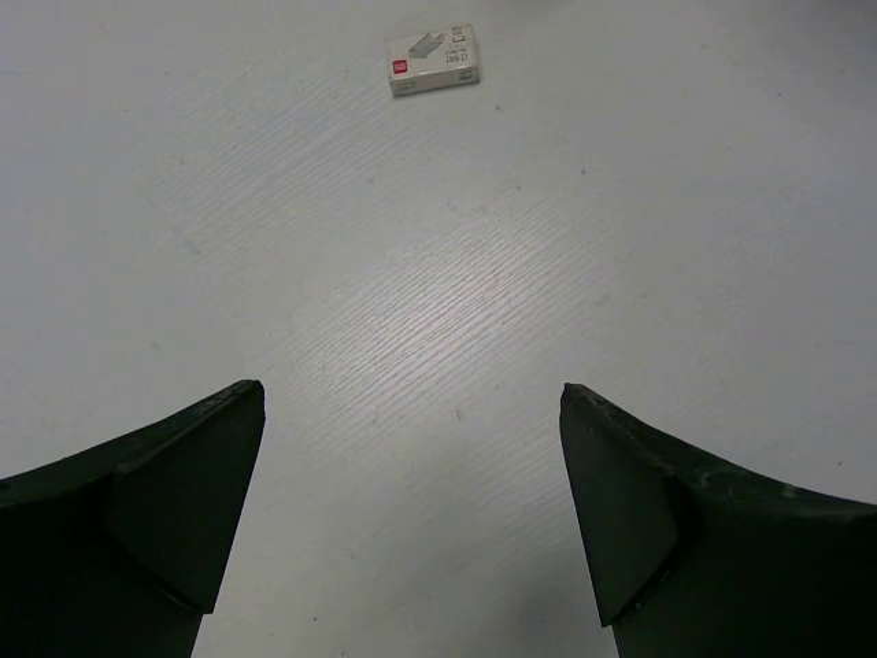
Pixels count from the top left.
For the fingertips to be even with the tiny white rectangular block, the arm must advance 25.1 cm.
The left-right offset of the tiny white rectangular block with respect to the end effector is 0.7 cm to the right.
